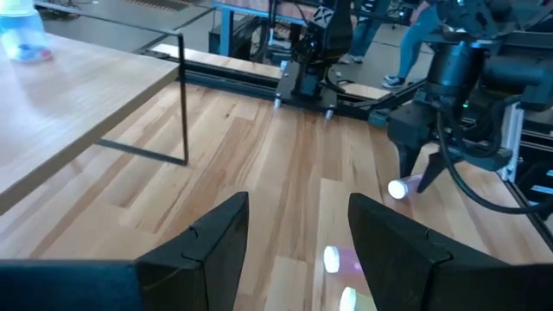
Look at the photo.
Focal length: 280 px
To touch the white cap at x=398, y=189, would the camera have to travel farther than the bottle at x=23, y=39 is from it? yes
Say someone nudges the bottle at x=23, y=39 straight away from the middle of the picture. Would it slide left or right? left
Should I tell a person facing the camera to turn to their left from the white cap at x=398, y=189 to find the bottle at x=23, y=39? no
Which would a lidar pulse from the camera bounce back from sooner: the bottle at x=23, y=39 or the white cap at x=398, y=189? the bottle
To crop the bottle at x=23, y=39 out of the photo while keeping the white cap at x=398, y=189, which edge should you trim from: bottom or top? top
If a horizontal line swept down the image from its top edge, which would it touch first, the bottle at x=23, y=39 or the white cap at x=398, y=189? the bottle
